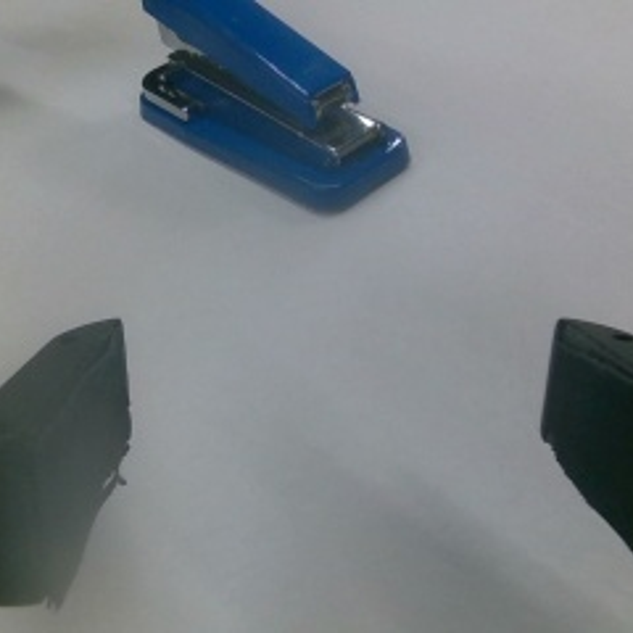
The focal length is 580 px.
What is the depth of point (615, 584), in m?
0.12
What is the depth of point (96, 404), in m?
0.08
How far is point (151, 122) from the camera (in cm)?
26.9
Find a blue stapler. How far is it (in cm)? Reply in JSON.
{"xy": [251, 96], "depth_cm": 22.9}
